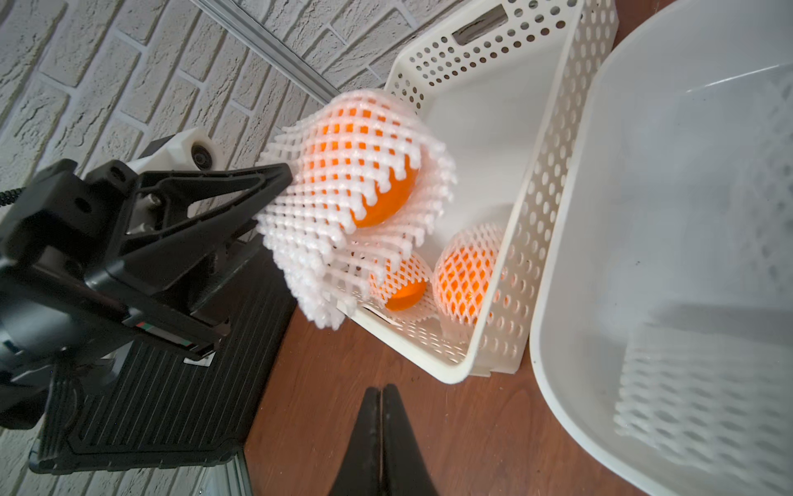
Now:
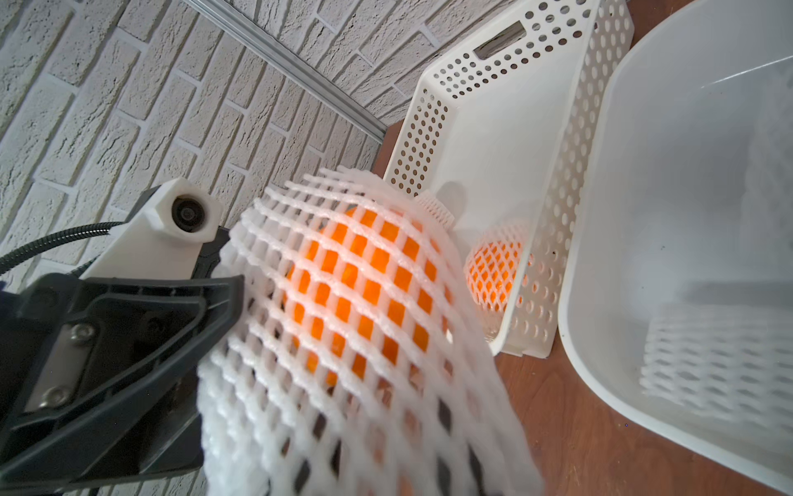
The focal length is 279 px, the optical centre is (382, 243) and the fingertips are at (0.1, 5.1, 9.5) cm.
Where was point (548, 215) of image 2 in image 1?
[523, 223]
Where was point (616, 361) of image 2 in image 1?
[588, 391]
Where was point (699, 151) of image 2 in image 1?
[680, 161]
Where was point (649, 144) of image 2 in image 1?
[629, 149]
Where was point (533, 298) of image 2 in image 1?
[503, 313]
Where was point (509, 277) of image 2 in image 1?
[480, 288]
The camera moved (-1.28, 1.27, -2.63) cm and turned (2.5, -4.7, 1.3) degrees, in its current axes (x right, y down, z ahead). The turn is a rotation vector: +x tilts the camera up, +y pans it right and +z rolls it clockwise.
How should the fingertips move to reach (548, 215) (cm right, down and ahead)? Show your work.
Match in image 1: (523, 223)
Lens distortion: small
Corrected for the turn = (523, 223) rotated by (-2.5, 4.7, -1.3) degrees = (552, 231)
Disparity in y = 231 - 215 = 16 px
Pixels from centre = 231 - 243 = -12 px
Depth = (focal length * move down - pixels from centre * move ahead) / disparity = (279 * 1.27 - (-12) * (-2.63)) / 16 = (354.33 - 31.56) / 16 = 322.77 / 16 = 20.2 cm
Right of the camera = (x - centre x) * depth / focal length = (548 - 382) * 20.2 / 279 = 12.0 cm
Down from the camera = (y - centre y) * depth / focal length = (215 - 243) * 20.2 / 279 = -2.0 cm
From the fingertips = (right, down, depth) - fingertips = (12.0, -2.0, 20.2) - (0.1, 5.1, 9.5) = (11.9, -7.1, 10.7) cm
Between the fingers? no
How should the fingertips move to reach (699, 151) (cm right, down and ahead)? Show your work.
Match in image 1: (680, 161)
Lens distortion: small
Corrected for the turn = (680, 161) rotated by (-2.5, 4.7, -1.3) degrees = (727, 159)
Disparity in x = 727 - 699 = 28 px
Pixels from centre = 727 - 382 = 345 px
Depth = (focal length * move right - pixels from centre * move ahead) / disparity = (279 * (-1.28) - 345 * (-2.63)) / 28 = (-357.12 - (-907.35)) / 28 = 550.23 / 28 = 19.7 cm
Right of the camera: about 22.5 cm
Down from the camera: about -6.1 cm
From the fingertips = (right, down, depth) - fingertips = (22.5, -6.1, 19.7) - (0.1, 5.1, 9.5) = (22.4, -11.2, 10.2) cm
Between the fingers? no
